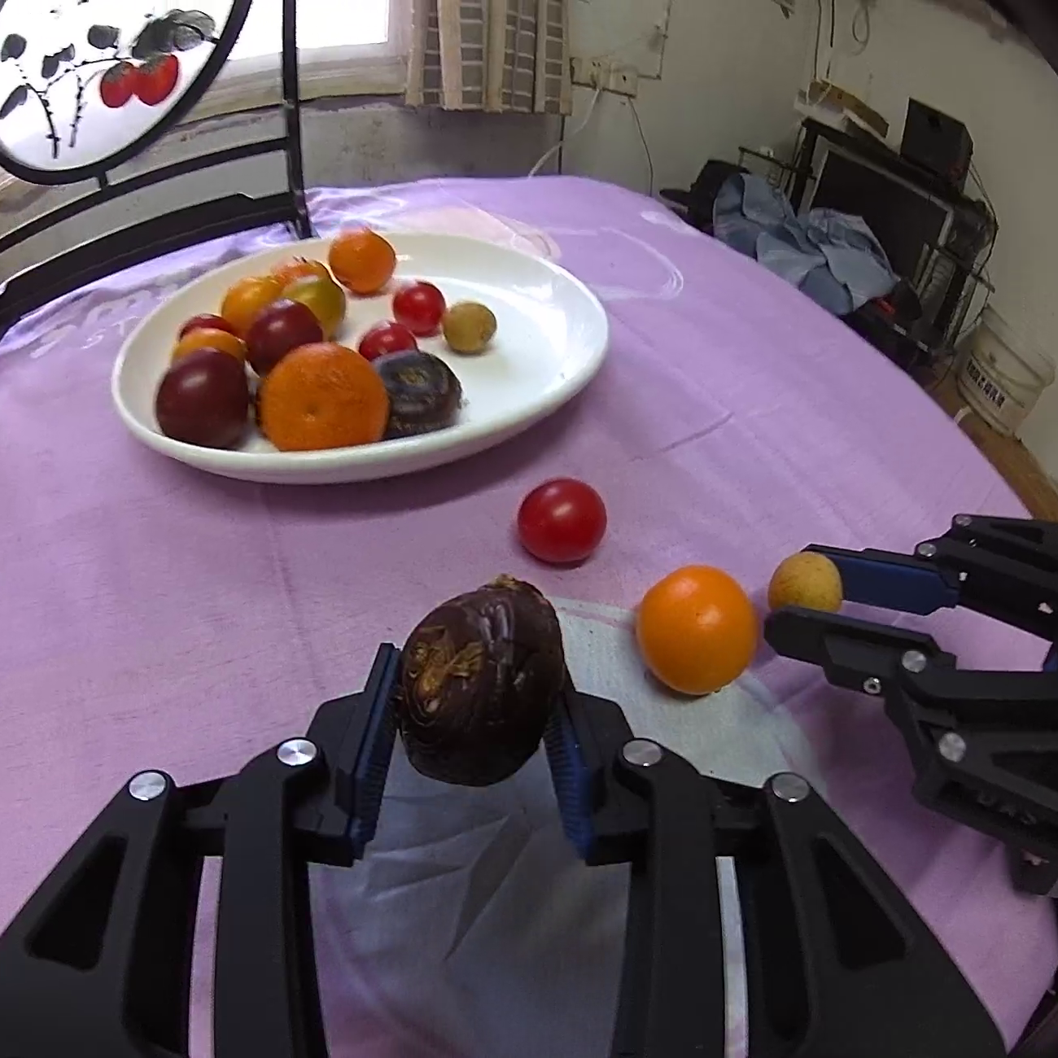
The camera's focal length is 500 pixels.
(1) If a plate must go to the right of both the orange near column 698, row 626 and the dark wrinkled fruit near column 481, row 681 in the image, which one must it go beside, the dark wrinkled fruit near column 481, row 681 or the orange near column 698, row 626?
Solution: The orange.
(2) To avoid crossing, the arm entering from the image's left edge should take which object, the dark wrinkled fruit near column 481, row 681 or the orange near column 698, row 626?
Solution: The dark wrinkled fruit.
